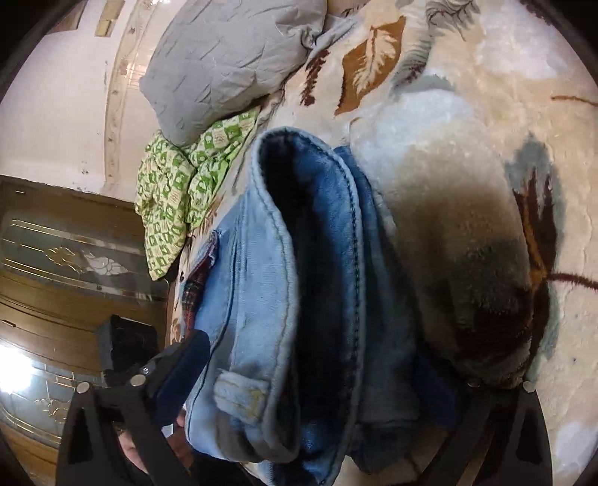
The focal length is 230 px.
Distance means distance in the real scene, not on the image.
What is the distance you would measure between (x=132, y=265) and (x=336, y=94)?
1.276 m

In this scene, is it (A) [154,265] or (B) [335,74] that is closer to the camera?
(B) [335,74]

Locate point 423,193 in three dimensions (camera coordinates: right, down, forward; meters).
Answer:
(0.039, -0.023, 0.064)

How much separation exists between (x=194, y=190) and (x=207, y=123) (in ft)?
0.547

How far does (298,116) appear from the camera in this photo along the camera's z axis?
251 mm

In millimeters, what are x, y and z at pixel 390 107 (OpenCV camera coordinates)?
(35, -62, 71)

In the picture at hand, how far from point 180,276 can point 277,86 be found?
1.946 ft

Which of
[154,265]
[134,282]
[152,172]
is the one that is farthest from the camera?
[134,282]

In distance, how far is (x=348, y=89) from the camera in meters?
0.180

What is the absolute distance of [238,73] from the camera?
0.900 ft

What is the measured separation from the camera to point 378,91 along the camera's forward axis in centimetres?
14.7

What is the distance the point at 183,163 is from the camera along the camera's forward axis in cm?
49.5

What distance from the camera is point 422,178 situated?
62 mm

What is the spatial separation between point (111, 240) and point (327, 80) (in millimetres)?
1322

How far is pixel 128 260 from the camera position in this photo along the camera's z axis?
39.26 inches

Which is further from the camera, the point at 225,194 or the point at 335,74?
the point at 225,194

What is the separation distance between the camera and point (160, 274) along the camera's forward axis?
716 mm

